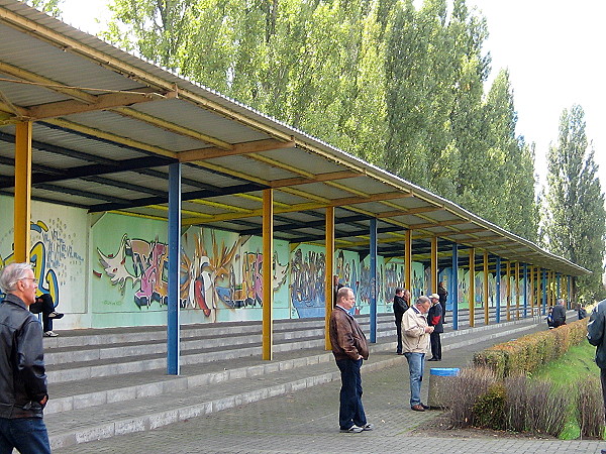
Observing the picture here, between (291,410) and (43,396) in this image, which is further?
(291,410)

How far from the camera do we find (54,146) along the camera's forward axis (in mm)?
13625

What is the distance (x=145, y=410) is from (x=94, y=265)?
31.7 feet

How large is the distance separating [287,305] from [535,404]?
832 inches

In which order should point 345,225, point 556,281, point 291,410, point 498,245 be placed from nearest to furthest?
point 291,410
point 345,225
point 498,245
point 556,281

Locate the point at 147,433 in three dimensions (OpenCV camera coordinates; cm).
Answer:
(-200, 267, 1092)

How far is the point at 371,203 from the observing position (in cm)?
2189

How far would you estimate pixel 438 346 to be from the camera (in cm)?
2177

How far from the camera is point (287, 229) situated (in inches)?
1080

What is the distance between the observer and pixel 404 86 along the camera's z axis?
3625 cm

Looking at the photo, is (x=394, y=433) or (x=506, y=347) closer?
(x=394, y=433)

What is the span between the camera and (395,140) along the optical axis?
35.7m

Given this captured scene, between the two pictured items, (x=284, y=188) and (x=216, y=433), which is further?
(x=284, y=188)

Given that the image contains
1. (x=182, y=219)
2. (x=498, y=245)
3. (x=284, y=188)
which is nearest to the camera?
(x=284, y=188)

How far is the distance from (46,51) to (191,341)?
1144 cm

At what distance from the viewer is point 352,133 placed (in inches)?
1265

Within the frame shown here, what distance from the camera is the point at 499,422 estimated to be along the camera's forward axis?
11.0 m

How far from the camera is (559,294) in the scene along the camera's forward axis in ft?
240

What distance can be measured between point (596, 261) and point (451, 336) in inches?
1777

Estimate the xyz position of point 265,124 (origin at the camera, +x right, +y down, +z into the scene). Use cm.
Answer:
(-59, -159, 1312)

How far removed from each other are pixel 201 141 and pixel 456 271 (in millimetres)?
21212

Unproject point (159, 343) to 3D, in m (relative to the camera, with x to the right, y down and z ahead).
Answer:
(-3.22, 2.61, 18.91)

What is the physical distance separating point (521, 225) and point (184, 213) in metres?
39.5
